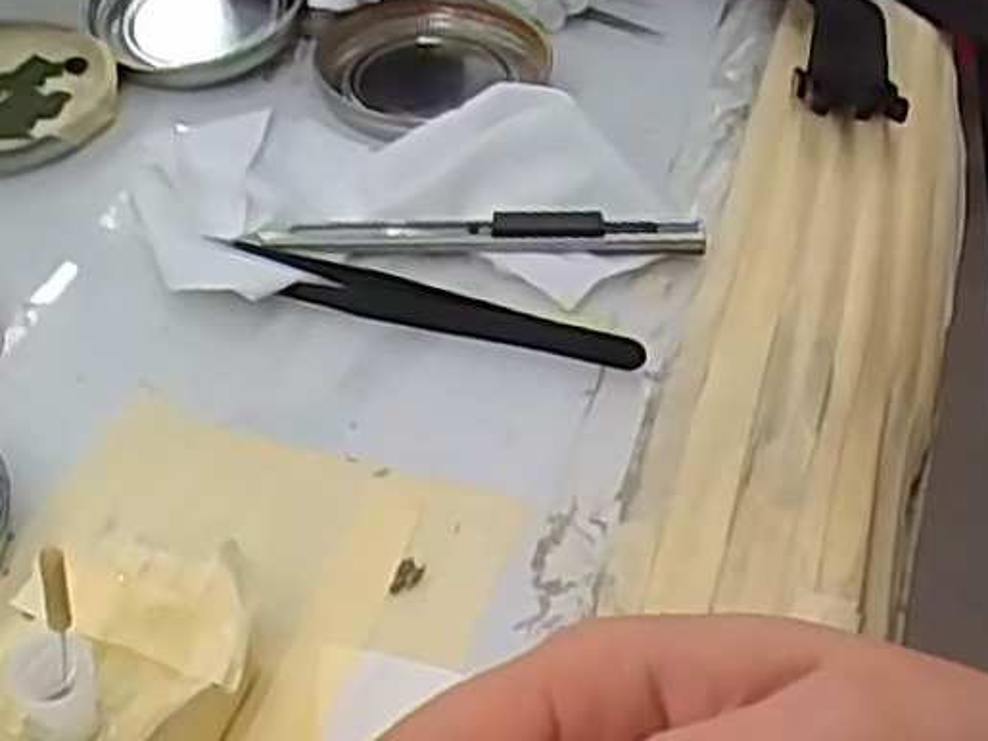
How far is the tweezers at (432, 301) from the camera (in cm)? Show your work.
Edges: (235, 248), (636, 340)
Physical size parallel to the image plane ≈ 11.2 cm
Apparent size = √((636 - 235)² + (340 - 248)²) = 411 px
Focal length ≈ 1250 px
Depth = focal length × physical size / apparent size = 1250 × 11.2 / 411 = 34.1 cm
